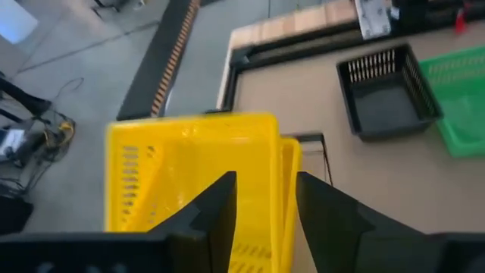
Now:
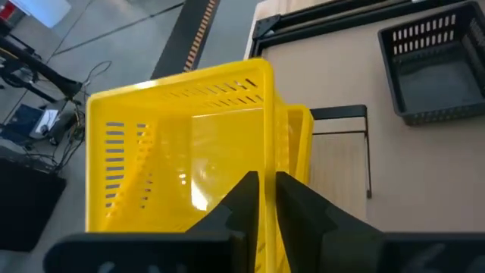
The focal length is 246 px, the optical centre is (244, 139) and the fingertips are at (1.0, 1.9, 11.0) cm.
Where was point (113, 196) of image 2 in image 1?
[128, 212]
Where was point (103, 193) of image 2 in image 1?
[120, 209]
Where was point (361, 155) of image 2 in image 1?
[322, 173]
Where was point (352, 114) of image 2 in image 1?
[313, 139]
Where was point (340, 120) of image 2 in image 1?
[305, 143]
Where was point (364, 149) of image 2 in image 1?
[325, 168]
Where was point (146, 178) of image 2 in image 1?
[155, 195]
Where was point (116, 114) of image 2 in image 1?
[133, 142]
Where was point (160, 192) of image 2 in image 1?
[166, 208]
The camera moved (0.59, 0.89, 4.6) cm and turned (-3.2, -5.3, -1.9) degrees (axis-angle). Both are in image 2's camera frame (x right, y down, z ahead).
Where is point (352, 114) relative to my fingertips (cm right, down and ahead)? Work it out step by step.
Same point in image 1: (313, 139)
Lens distortion: small
Without the rotation = (313, 139) rotated by (3.2, 5.3, 1.9) degrees = (339, 128)
Shift in y = 128 - 114 = 14 px
Pixels from centre = 128 - 139 = -11 px
Depth = (focal length * move down - pixels from centre * move ahead) / shift = (246 * 0.89 - (-11) * 4.6) / 14 = (218.94 - (-50.6)) / 14 = 269.54 / 14 = 19.3 cm
Right of the camera = (x - centre x) * depth / focal length = (352 - 244) * 19.3 / 246 = 8.5 cm
Down from the camera = (y - centre y) * depth / focal length = (114 - 139) * 19.3 / 246 = -2.0 cm
Offset = (right, down, depth) - fingertips = (8.5, -2.0, 19.3) - (1.0, 1.9, 11.0) = (7.5, -3.9, 8.3) cm
Between the fingers? no
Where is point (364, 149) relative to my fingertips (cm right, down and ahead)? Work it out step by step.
Same point in image 1: (325, 168)
Lens distortion: small, but the parallax is too slight for a reliable depth
Depth by eye ~ 20.5 cm
Right of the camera = (x - centre x) * depth / focal length = (364 - 244) * 20.5 / 246 = 10.0 cm
Down from the camera = (y - centre y) * depth / focal length = (149 - 139) * 20.5 / 246 = 0.8 cm
Offset = (right, down, depth) - fingertips = (10.0, 0.8, 20.5) - (1.0, 1.9, 11.0) = (9.0, -1.1, 9.5) cm
Between the fingers? no
